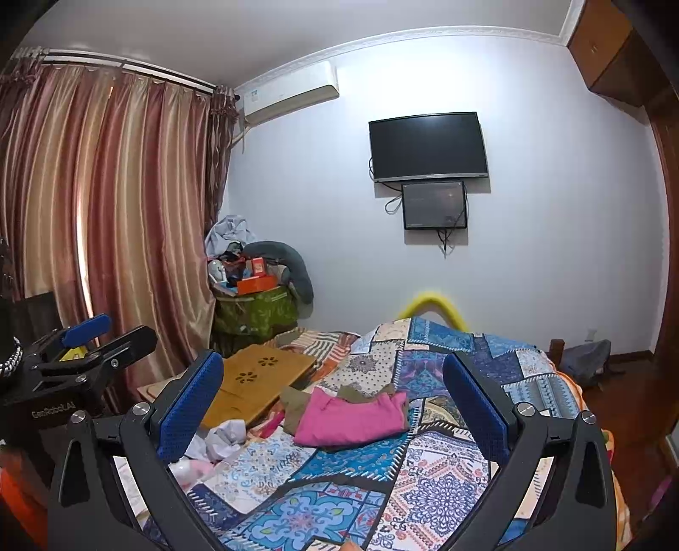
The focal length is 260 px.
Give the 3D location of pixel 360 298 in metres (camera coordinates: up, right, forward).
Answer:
(-0.122, 0.206, 1.866)

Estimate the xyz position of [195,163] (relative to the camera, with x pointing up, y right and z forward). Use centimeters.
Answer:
(97.1, -112.3, 180.2)

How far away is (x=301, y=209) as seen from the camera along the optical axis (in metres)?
1.946

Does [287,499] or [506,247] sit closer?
[287,499]

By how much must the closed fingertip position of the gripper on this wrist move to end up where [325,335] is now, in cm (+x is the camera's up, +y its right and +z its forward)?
(-23.7, -3.1, 116.1)

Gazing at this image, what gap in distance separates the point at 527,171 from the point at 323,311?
1.791 meters

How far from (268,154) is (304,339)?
160.1 centimetres

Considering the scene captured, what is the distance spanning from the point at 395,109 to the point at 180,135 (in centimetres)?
166.4

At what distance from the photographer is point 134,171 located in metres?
1.293

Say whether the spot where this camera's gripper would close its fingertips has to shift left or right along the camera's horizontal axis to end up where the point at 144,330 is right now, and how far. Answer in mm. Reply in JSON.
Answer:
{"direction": "left", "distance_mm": 127}

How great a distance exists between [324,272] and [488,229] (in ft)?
3.939

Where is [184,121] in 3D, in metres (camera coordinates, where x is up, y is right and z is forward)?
(1.337, -1.232, 1.634)

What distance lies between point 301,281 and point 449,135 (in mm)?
1442

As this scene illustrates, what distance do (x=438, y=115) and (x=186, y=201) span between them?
1884 mm

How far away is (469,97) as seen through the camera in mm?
1251

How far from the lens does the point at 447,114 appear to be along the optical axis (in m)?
1.306

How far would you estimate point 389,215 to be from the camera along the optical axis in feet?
5.489

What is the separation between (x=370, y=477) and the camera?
1.113ft

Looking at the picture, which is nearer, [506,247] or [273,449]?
[273,449]

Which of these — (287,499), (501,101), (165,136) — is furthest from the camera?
(165,136)

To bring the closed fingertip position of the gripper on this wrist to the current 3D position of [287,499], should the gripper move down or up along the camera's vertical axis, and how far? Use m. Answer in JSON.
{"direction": "down", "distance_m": 0.312}

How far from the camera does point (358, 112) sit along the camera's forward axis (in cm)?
160.9

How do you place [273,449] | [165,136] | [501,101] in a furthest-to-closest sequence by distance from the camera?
[165,136] > [501,101] > [273,449]

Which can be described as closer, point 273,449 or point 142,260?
point 273,449

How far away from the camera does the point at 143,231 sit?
4.514 ft

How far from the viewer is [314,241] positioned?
1.942 metres

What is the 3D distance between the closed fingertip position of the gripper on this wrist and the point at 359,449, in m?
0.462
